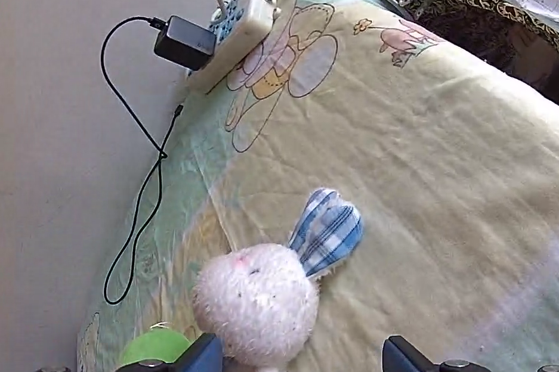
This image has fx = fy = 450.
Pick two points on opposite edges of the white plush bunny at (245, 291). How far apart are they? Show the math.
True size ~ 7.3 cm
Opposite edges: (202, 270), (313, 326)
Apparent size = sqrt((313 - 202)**2 + (326 - 270)**2) = 124 px
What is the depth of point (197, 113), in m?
0.572
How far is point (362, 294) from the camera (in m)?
0.251
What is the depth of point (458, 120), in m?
0.229
